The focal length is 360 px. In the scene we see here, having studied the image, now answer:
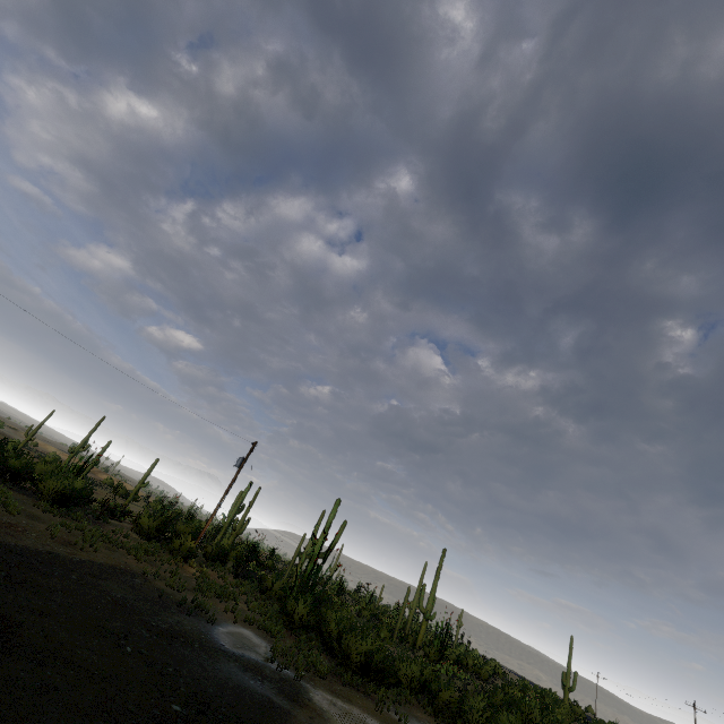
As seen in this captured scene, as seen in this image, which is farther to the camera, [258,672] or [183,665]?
[258,672]

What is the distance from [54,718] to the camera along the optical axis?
15.5 feet

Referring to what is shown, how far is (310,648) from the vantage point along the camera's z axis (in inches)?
636

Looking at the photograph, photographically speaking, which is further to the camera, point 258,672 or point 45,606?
point 258,672

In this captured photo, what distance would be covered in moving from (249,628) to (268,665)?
13.2 feet

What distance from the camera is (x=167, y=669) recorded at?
774 cm

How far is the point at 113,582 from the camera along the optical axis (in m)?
11.9

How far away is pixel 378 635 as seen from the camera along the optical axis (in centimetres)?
3294

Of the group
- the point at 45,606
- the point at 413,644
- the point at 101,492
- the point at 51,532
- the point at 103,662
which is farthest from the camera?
the point at 101,492

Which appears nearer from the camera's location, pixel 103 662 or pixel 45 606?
pixel 103 662

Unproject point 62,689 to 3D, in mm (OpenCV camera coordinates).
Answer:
(-4436, 4856, 5367)

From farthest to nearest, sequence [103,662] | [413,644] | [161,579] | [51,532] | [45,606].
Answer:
[413,644] > [161,579] > [51,532] > [45,606] > [103,662]

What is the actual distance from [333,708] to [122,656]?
6.73 m

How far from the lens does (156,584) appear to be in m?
14.5

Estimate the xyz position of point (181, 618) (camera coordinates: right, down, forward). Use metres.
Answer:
(-5.85, 8.31, 11.73)

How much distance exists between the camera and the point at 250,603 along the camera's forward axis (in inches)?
758

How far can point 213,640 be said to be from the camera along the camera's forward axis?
11.1 metres

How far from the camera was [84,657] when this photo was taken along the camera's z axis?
6539mm

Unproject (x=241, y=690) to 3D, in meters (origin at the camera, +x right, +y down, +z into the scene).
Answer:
(-2.85, 7.78, 8.57)

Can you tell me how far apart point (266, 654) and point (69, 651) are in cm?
812

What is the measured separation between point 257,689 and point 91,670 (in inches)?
179

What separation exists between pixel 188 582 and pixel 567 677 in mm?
45570

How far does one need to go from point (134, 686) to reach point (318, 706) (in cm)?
613
